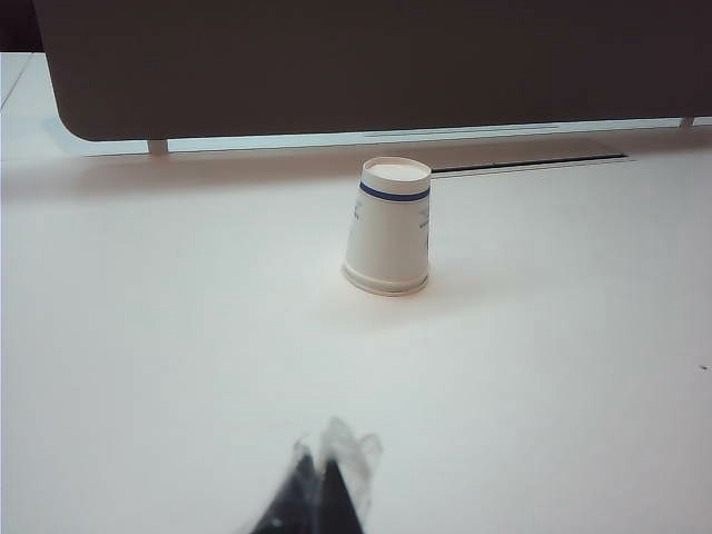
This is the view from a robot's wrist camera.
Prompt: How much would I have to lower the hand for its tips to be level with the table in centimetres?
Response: 14.7 cm

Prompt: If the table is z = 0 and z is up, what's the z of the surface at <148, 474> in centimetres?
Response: 0.0 cm

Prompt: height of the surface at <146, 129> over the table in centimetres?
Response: 3.6 cm

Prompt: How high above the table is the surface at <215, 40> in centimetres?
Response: 13.8 cm

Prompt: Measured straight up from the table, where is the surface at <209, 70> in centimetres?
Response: 10.4 cm

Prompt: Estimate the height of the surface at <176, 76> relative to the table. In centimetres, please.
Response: 9.7 cm

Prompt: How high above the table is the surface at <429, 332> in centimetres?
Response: 0.0 cm

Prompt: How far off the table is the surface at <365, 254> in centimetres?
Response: 2.9 cm

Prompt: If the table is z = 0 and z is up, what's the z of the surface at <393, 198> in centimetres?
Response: 8.2 cm

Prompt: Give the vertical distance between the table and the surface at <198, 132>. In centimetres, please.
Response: 3.0 cm

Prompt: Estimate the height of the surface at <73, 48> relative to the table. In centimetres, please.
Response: 12.6 cm

